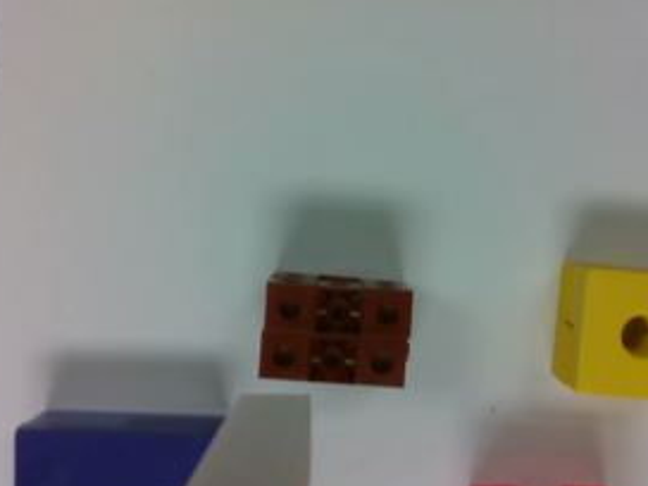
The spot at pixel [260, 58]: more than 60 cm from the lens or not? No
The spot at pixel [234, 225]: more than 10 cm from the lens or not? Yes
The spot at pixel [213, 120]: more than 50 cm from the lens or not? No
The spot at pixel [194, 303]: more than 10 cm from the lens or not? Yes
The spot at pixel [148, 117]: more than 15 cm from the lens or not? Yes
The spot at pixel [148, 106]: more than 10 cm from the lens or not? Yes
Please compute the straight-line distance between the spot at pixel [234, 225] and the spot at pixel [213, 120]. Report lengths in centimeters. 4.6 cm
